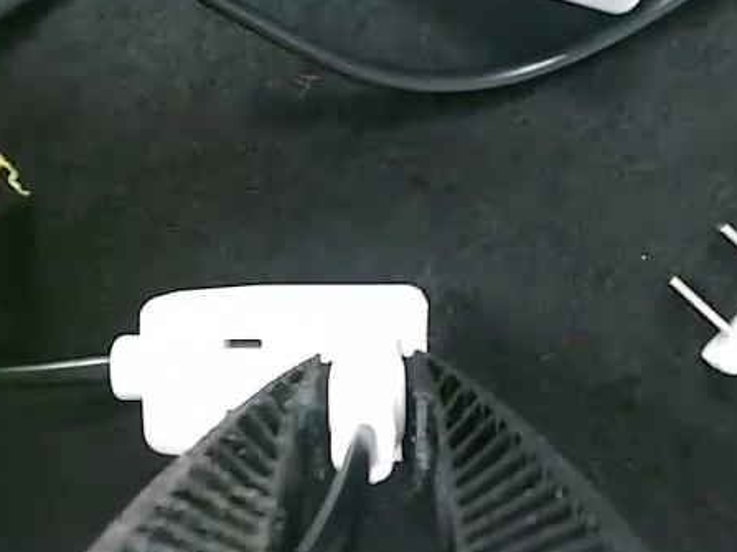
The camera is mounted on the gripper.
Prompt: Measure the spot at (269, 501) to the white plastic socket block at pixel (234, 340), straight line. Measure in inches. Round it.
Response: 2

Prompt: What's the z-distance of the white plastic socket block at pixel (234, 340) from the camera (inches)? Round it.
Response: 6

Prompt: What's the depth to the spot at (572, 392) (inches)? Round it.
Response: 6

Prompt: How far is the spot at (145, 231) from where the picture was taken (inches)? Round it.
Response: 7

